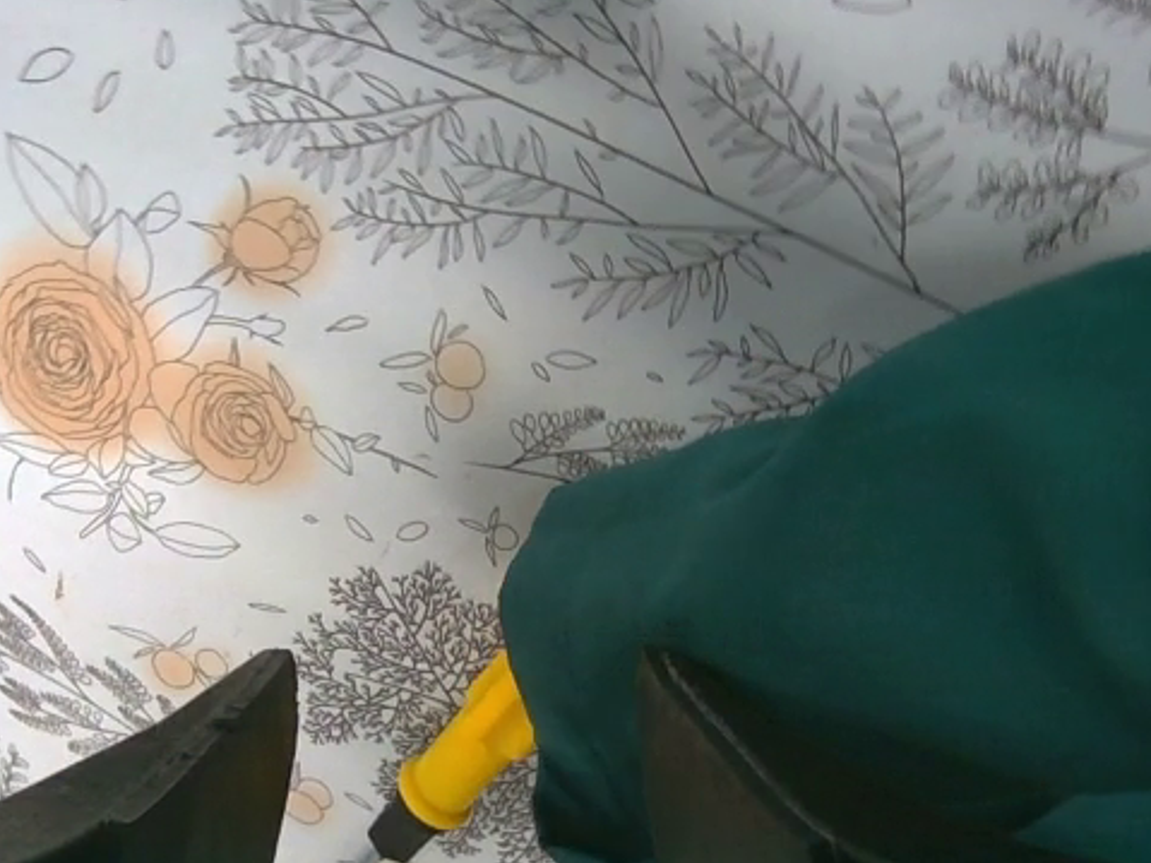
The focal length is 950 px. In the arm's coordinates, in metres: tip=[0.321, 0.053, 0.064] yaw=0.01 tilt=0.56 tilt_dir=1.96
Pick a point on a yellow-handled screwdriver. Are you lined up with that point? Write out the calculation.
Yellow-handled screwdriver: pixel (486, 734)
Spot straight below the gripper: (527, 554)
Offset right in the picture: about -0.002 m
Offset up in the picture: about -0.025 m
Picture right, in the arm's axes = (cos(yaw), sin(yaw)) = (cos(0.01), sin(0.01)) = (1.000, 0.010)
Picture up, in the arm's axes = (-sin(yaw), cos(yaw)) = (-0.010, 1.000)
Move = offset right * picture right + offset up * picture up = -0.002 * (1.000, 0.010) + (-0.025) * (-0.010, 1.000) = (-0.002, -0.025) m
Goal = tip + move = (0.321, 0.053) + (-0.002, -0.025) = (0.319, 0.028) m
Length of the move = sqrt((-0.002)^2 + (-0.025)^2) = 0.025 m
Lined up (within 0.02 m)? 0.025 >= 0.02, so no
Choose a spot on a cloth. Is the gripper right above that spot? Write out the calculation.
Cloth: pixel (967, 570)
Spot straight below the gripper: (527, 554)
Offset right in the picture: about 0.065 m
Offset up in the picture: about 0.028 m
Picture right, in the arm's axes = (cos(yaw), sin(yaw)) = (cos(0.01), sin(0.01)) = (1.000, 0.010)
Picture up, in the arm's axes = (-sin(yaw), cos(yaw)) = (-0.010, 1.000)
Move = offset right * picture right + offset up * picture up = 0.065 * (1.000, 0.010) + 0.028 * (-0.010, 1.000) = (0.065, 0.029) m
Goal = tip + move = (0.321, 0.053) + (0.065, 0.029) = (0.386, 0.082) m
Length of the move = sqrt(0.065^2 + 0.029^2) = 0.071 m
Lined up (within 0.02 m)? 0.071 >= 0.02, so no
